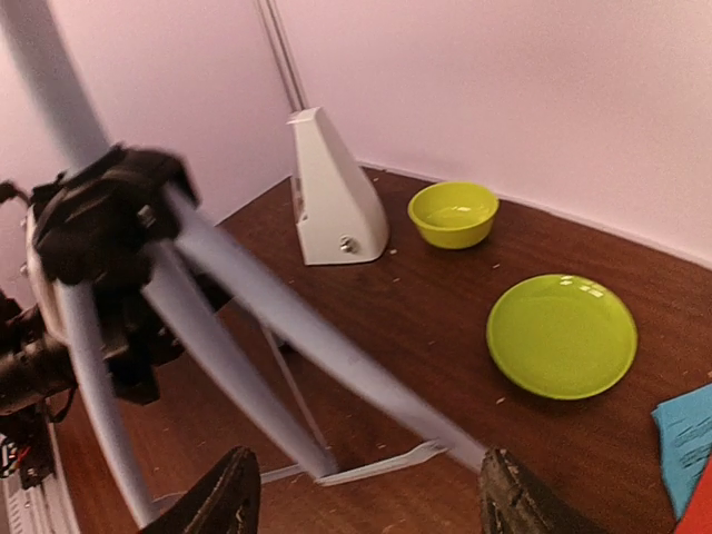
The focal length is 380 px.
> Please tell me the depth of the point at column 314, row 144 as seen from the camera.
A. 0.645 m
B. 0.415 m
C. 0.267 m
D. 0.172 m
B
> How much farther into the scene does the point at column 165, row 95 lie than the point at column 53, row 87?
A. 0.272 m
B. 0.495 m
B
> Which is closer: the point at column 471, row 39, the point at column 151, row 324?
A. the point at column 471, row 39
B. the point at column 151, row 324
B
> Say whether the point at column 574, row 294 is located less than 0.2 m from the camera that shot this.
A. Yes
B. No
B
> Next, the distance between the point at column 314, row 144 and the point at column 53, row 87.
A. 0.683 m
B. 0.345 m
B
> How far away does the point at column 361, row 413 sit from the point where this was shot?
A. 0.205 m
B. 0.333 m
B
